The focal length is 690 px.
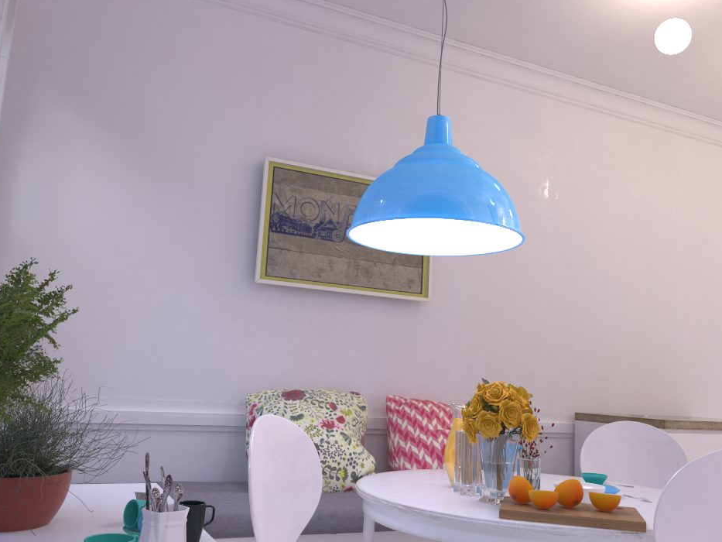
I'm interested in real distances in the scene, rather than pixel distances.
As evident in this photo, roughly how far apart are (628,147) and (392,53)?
1.80 metres

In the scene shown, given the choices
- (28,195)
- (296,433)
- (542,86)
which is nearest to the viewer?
(296,433)

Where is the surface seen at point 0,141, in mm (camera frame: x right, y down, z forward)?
(-1541, -554, 2962)

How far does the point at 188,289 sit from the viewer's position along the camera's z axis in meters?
3.22

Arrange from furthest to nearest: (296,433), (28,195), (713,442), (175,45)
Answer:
(713,442) > (175,45) > (28,195) > (296,433)

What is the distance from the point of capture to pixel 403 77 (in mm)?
3868

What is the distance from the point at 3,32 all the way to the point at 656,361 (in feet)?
13.1

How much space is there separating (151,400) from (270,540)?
1361 millimetres

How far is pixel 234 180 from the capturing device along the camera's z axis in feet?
11.1

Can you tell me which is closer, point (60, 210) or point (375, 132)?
point (60, 210)

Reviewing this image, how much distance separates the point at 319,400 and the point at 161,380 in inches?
28.2

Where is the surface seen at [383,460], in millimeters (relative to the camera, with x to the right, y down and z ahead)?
(116, 971, 3521)

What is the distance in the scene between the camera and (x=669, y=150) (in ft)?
15.5

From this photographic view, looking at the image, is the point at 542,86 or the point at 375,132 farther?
the point at 542,86

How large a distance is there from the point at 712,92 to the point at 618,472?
280 centimetres

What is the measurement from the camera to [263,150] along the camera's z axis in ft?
11.3

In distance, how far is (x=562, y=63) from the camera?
4158mm

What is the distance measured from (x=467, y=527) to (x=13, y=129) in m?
2.51

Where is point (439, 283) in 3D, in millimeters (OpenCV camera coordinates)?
(433, 71, 3795)

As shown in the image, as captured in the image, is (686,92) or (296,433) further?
(686,92)

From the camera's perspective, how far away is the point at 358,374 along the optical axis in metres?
3.52

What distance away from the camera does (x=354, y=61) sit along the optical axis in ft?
12.3

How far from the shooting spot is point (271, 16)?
3.56 meters
